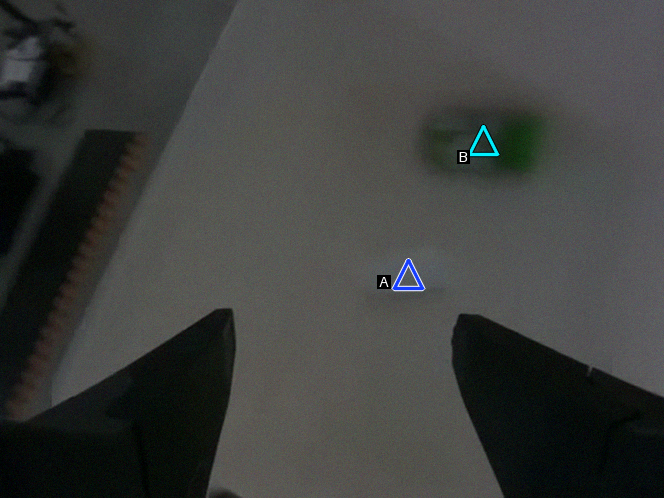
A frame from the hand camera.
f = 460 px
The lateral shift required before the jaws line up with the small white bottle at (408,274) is 9.1 cm to the right.
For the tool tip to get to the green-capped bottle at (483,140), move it 15.2 cm to the right, 0.9 cm up and 31.9 cm forward.
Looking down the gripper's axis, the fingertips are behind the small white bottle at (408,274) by 30.9 cm.
